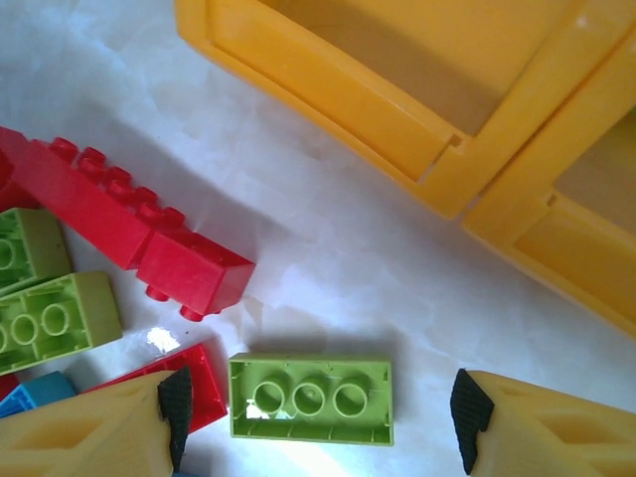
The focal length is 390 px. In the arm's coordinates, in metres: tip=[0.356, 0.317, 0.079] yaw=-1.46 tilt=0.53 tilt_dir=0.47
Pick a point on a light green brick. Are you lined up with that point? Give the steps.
Light green brick: at (34, 257)
Where the gripper would land: (353, 336)
Offset right in the picture ≈ -0.130 m
Offset up in the picture ≈ 0.033 m
Picture right, in the arm's axes = (cos(yaw), sin(yaw)) = (cos(-1.46), sin(-1.46)) = (0.111, -0.994)
Picture up, in the arm's axes = (-sin(yaw), cos(yaw)) = (0.994, 0.111)
Move = offset right × picture right + offset up × picture up = -0.130 × (0.111, -0.994) + 0.033 × (0.994, 0.111) = (0.018, 0.133) m
Goal = tip + move = (0.356, 0.317) + (0.018, 0.133) = (0.374, 0.450) m
Length of the move = √(0.018² + 0.133²) = 0.134 m
Lined up (within 0.02 m)? 0.134 ≥ 0.02, so no
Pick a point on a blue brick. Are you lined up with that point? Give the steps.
Blue brick: at (50, 388)
Where the gripper would land: (353, 336)
Offset right in the picture ≈ -0.132 m
Offset up in the picture ≈ -0.025 m
Picture right, in the arm's axes = (cos(yaw), sin(yaw)) = (cos(-1.46), sin(-1.46)) = (0.111, -0.994)
Picture up, in the arm's axes = (-sin(yaw), cos(yaw)) = (0.994, 0.111)
Move = offset right × picture right + offset up × picture up = -0.132 × (0.111, -0.994) + (-0.025) × (0.994, 0.111) = (-0.040, 0.128) m
Goal = tip + move = (0.356, 0.317) + (-0.040, 0.128) = (0.316, 0.445) m
Length of the move = √((-0.040)² + 0.128²) = 0.134 m
Lined up (within 0.02 m)? 0.134 ≥ 0.02, so no
